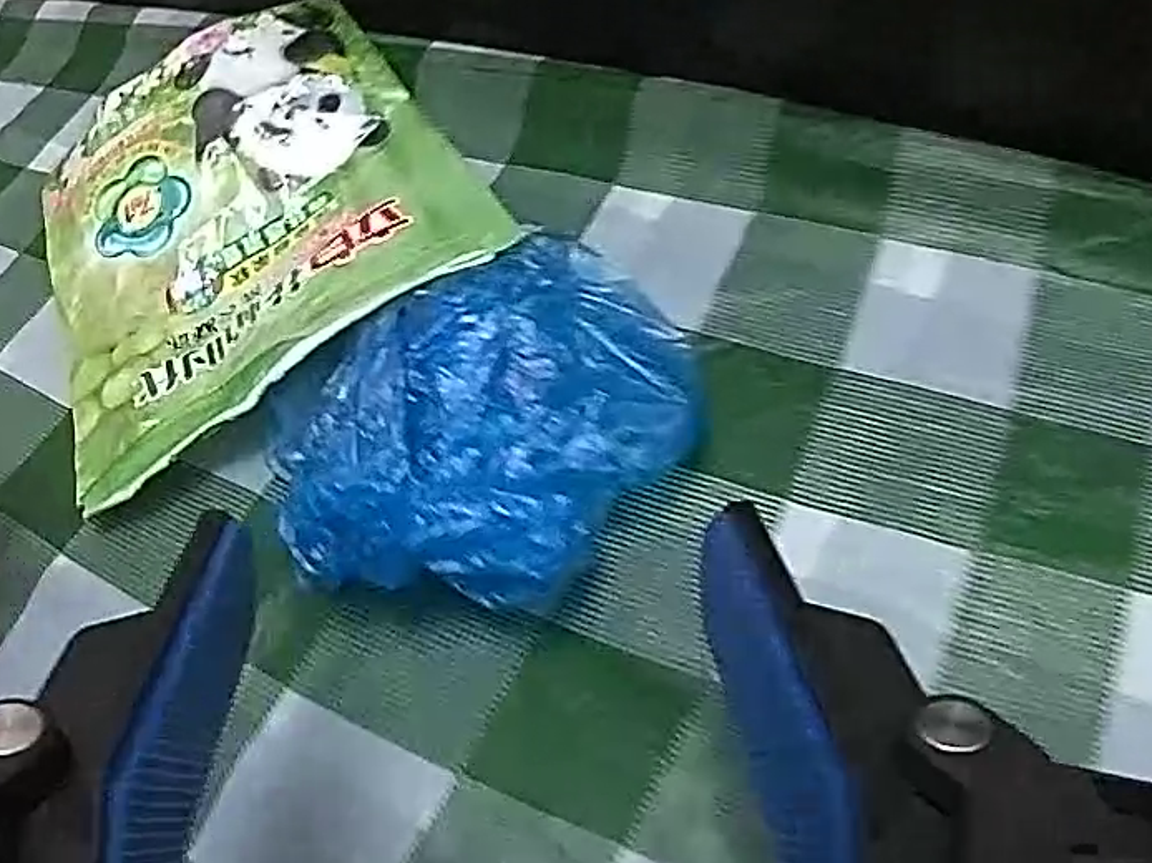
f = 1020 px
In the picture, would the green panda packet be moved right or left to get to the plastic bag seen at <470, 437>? Right
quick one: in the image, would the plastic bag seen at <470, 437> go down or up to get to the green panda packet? Up
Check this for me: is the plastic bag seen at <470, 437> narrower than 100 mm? Yes
